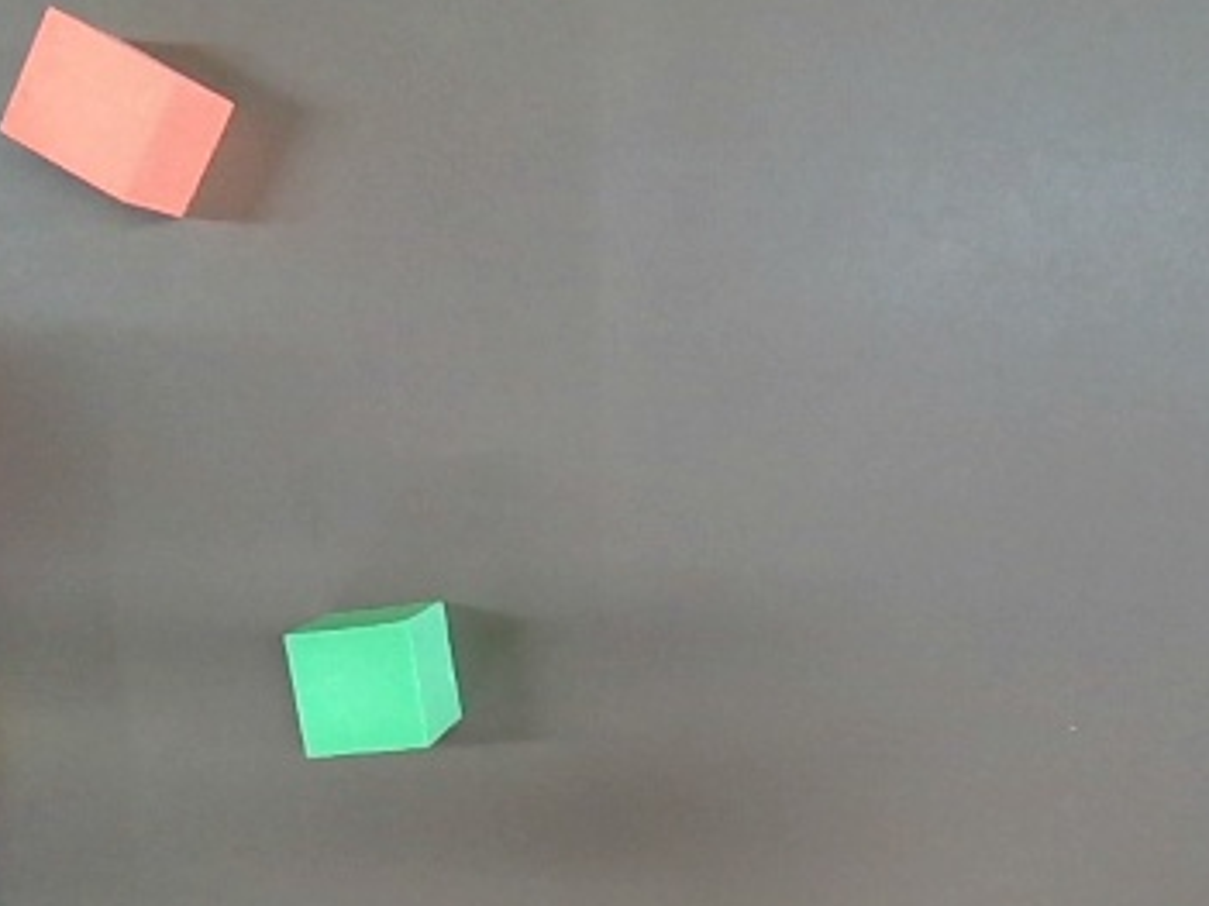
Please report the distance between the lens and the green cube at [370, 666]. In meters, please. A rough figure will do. 0.62m or so.
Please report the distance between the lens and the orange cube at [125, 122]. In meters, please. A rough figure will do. 0.58m or so.
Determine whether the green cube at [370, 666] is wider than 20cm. no
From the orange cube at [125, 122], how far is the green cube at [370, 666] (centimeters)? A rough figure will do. Close to 26cm.
